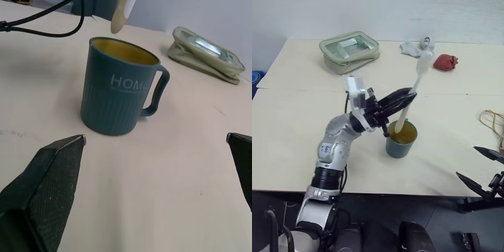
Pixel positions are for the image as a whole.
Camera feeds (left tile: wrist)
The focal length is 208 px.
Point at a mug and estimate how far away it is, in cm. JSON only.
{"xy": [121, 86], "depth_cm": 21.0}
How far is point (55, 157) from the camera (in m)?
0.070
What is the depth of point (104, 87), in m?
0.211
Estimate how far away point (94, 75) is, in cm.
21.1
